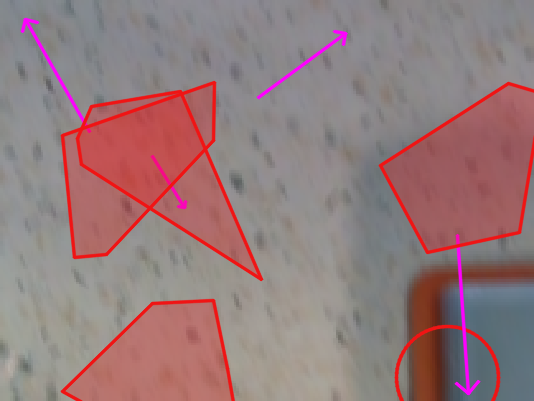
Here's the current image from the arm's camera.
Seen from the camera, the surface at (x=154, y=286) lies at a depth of 14 centimeters.
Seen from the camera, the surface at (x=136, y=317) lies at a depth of 14 centimeters.
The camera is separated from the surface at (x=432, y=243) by 15 centimeters.
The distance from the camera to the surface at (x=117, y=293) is 14 centimeters.
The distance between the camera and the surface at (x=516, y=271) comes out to 15 centimeters.
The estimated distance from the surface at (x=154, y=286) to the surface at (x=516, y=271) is 10 centimeters.
